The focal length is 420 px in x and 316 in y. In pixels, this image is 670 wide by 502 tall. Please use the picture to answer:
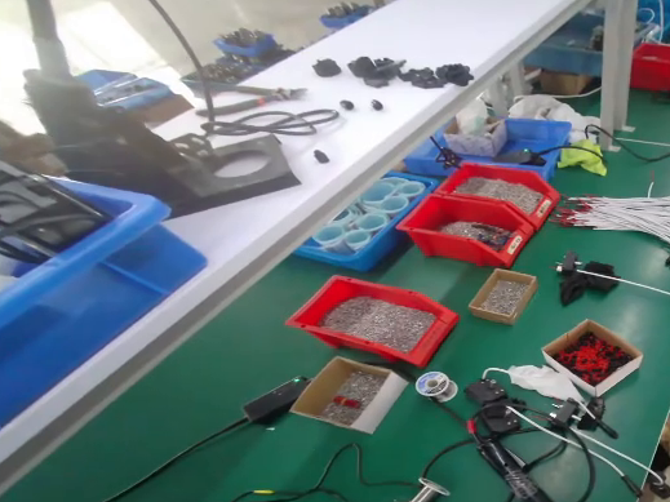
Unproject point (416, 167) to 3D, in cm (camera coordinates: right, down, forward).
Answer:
(20.7, -31.2, 128.8)

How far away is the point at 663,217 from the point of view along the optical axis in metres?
0.82

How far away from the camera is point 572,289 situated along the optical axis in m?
0.76

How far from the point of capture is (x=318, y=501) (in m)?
0.69

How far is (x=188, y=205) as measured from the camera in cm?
53.2

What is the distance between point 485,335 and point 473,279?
19.6 centimetres

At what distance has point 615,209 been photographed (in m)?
0.90

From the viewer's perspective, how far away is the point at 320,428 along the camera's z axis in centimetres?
80.7

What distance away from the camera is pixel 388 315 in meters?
0.88

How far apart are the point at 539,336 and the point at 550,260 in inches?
10.28

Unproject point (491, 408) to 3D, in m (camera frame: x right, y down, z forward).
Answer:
(0.213, 0.334, 0.634)

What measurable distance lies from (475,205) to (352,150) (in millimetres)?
509

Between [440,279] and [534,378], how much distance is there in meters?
0.39

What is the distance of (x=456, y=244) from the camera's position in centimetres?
93.0

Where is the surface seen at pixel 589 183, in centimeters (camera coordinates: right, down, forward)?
(63.2, -28.5, 107.6)

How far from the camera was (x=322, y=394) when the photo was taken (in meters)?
0.81
